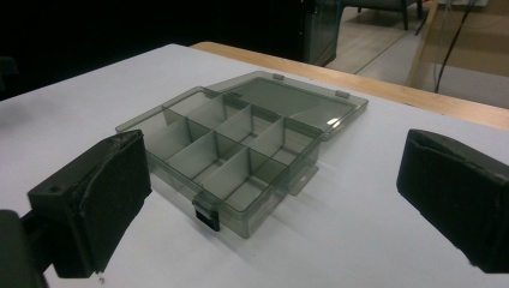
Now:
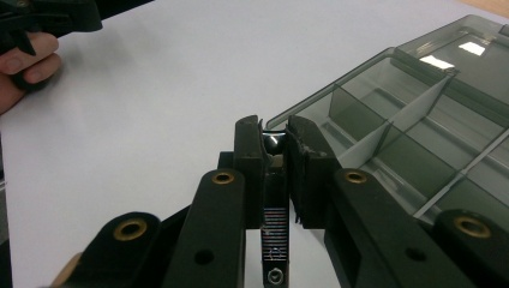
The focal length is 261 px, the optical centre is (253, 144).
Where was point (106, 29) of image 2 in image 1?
[12, 103]
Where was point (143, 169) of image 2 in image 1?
[34, 178]
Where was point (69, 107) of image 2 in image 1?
out of view
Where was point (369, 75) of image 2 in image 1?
[187, 101]
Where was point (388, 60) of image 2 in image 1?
[201, 93]
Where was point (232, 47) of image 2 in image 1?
[113, 102]
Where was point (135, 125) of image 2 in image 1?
[30, 155]
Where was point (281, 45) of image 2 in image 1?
[147, 97]
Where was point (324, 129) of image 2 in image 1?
[166, 135]
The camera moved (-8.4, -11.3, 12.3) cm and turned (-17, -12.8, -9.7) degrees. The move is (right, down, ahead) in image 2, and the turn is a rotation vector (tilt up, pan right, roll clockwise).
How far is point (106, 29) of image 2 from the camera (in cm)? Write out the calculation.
In image 1: (12, 103)
Lens distortion: small
Corrected for the turn = (12, 103) rotated by (17, 12.8, 9.7) degrees = (99, -4)
Disparity in y = -4 − 29 = -33 px
Pixels from centre = -4 − 144 = -148 px
Depth = (focal length × move down − pixels from centre × move ahead) / disparity = (261 × (-11.3) − (-148) × 12.3) / (-33) = (-2949.3 − (-1820.4)) / (-33) = -1128.9 / (-33) = 34.2 cm
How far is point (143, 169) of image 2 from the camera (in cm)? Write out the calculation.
In image 1: (34, 178)
Lens distortion: small
Corrected for the turn = (34, 178) rotated by (17, 12.8, 9.7) degrees = (119, 72)
Disparity in y = 72 − 169 = -97 px
Pixels from centre = 72 − 144 = -72 px
Depth = (focal length × move down − pixels from centre × move ahead) / disparity = (261 × (-11.3) − (-72) × 12.3) / (-97) = (-2949.3 − (-885.6)) / (-97) = -2063.7 / (-97) = 21.3 cm
